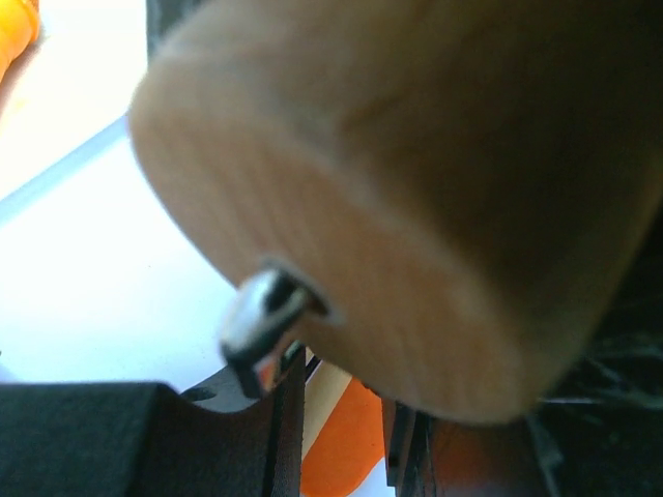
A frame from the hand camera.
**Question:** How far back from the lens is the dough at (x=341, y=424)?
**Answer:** ~17.7cm

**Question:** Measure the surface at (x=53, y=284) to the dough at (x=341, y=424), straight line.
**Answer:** ~14.2cm

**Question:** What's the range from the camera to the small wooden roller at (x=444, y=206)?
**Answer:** ~3.8cm

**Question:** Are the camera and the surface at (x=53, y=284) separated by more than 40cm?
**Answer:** No

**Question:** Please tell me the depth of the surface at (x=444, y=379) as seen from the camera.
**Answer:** ~4.8cm

